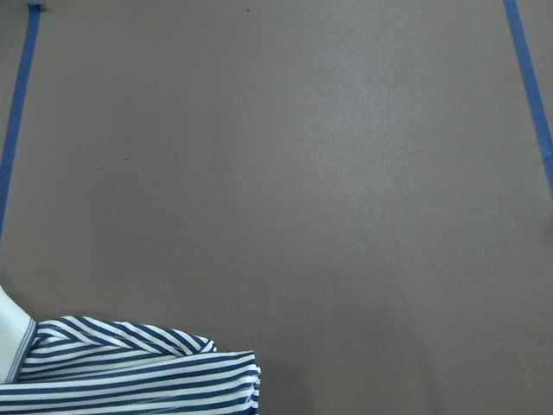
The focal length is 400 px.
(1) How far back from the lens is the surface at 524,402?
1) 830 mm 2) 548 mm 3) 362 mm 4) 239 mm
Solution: 4) 239 mm
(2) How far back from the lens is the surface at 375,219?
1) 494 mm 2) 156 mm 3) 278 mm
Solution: 3) 278 mm
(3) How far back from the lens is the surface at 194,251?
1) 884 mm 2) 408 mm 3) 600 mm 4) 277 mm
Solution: 4) 277 mm
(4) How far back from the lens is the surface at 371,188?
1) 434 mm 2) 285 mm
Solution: 2) 285 mm
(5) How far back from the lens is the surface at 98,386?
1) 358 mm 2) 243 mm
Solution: 2) 243 mm
